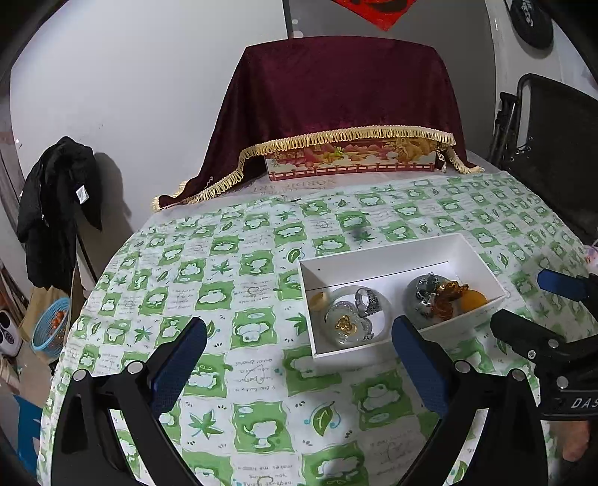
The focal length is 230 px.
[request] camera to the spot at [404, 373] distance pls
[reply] ~0.158 meters.
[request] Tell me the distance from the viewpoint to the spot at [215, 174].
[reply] ~0.448 meters.
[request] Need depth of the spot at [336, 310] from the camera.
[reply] ~0.208 meters.
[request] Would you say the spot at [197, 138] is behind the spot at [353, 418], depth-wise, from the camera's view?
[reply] Yes.
